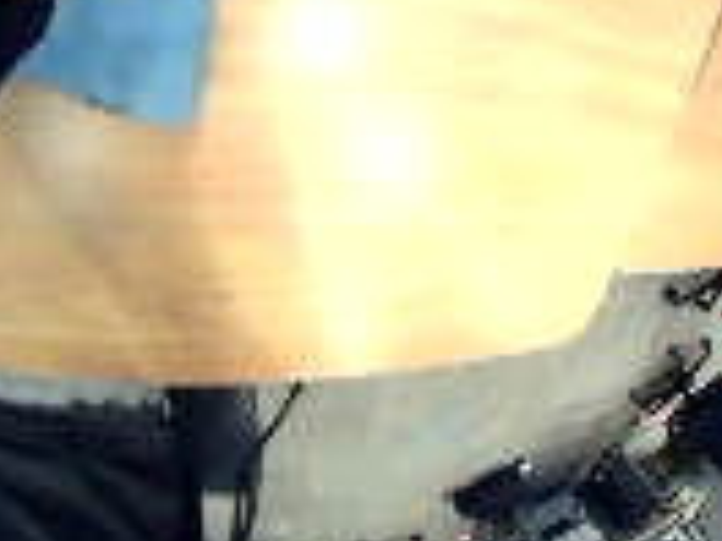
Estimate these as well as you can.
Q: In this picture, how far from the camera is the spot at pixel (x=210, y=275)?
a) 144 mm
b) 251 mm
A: b) 251 mm
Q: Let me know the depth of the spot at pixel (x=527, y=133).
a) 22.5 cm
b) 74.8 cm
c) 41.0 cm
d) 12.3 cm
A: a) 22.5 cm
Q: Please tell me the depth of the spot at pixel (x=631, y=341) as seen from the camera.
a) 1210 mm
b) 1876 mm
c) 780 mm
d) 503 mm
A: b) 1876 mm
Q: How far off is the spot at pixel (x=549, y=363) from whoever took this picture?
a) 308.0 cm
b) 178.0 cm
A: b) 178.0 cm
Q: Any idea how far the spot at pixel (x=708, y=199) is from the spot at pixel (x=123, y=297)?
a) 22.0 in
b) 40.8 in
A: a) 22.0 in
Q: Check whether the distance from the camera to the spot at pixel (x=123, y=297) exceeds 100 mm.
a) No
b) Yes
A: b) Yes
